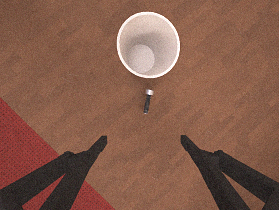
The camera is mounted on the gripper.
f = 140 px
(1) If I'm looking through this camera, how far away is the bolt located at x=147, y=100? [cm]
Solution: 25.1 cm
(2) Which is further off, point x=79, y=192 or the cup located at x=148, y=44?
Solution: Point x=79, y=192
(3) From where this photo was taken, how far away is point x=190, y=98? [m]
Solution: 0.272 m
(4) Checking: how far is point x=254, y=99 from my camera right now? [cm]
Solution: 29.0 cm
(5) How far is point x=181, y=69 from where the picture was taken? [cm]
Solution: 26.3 cm
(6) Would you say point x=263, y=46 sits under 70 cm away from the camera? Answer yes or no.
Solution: Yes
